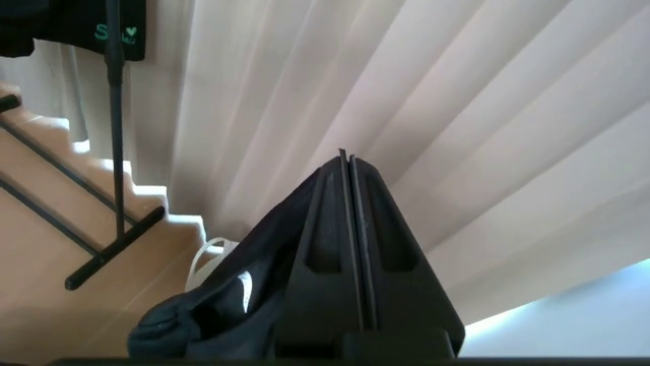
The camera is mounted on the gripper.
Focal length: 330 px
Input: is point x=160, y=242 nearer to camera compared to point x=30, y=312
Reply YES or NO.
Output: NO
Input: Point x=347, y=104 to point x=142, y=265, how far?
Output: 95.6 cm
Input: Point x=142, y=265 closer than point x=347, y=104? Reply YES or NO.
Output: NO
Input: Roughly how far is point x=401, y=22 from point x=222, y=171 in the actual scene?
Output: 70.5 cm
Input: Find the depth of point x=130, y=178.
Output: 131.3 cm
